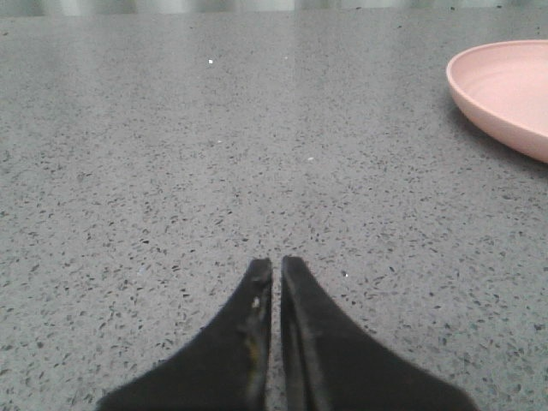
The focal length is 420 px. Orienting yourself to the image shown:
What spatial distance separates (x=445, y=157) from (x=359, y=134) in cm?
5.6

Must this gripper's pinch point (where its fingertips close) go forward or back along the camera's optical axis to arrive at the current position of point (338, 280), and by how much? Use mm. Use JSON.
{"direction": "forward", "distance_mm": 57}

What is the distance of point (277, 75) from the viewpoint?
37.1cm

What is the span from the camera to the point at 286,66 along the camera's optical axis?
0.392 meters

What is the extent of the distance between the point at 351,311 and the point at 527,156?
0.161m

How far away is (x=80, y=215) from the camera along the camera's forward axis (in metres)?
0.213

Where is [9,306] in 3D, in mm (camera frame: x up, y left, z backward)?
(-46, 104, -167)

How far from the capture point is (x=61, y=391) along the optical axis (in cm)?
13.7

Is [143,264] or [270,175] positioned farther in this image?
[270,175]

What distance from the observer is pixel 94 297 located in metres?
0.169

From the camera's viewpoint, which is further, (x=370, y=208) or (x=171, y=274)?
(x=370, y=208)

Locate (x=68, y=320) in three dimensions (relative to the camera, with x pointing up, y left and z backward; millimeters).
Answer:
(-50, 77, -160)

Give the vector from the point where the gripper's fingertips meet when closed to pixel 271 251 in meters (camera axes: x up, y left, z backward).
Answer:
(0.005, 0.001, -0.072)

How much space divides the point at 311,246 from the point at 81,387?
102mm

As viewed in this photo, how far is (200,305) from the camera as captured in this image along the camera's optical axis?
16.4cm

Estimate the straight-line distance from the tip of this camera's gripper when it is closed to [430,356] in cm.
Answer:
6.5

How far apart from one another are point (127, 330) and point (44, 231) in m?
0.080

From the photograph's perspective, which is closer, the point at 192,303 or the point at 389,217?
the point at 192,303

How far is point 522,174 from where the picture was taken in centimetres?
23.3

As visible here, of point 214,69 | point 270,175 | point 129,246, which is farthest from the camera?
point 214,69

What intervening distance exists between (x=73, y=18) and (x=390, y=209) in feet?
1.742

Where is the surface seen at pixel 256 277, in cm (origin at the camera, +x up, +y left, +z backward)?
(-2.1, 0.4, -9.8)

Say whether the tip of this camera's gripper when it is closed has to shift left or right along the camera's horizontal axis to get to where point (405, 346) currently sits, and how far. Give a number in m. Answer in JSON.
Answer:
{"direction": "right", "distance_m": 0.046}

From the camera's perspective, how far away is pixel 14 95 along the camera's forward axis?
13.65 inches

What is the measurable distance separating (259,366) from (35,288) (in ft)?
0.481

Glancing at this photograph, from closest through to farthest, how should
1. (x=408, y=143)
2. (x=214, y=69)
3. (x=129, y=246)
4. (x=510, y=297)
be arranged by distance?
(x=510, y=297) → (x=129, y=246) → (x=408, y=143) → (x=214, y=69)

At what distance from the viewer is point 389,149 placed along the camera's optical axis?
0.259 metres
